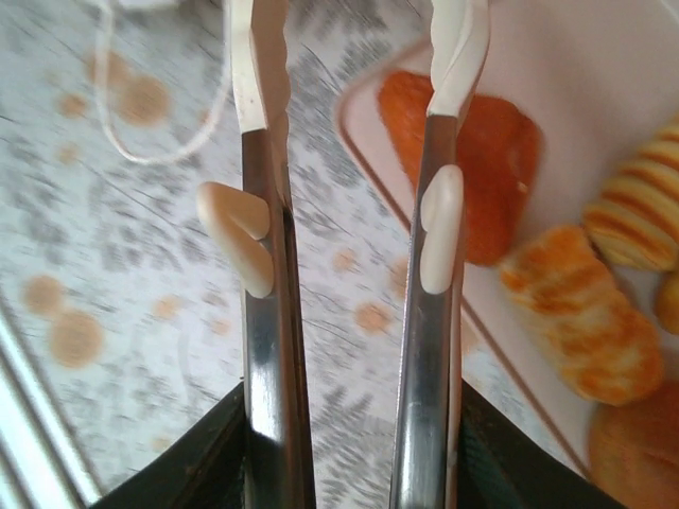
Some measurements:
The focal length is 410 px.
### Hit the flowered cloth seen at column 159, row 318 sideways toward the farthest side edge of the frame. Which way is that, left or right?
right

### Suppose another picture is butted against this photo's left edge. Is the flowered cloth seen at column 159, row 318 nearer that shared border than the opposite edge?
yes

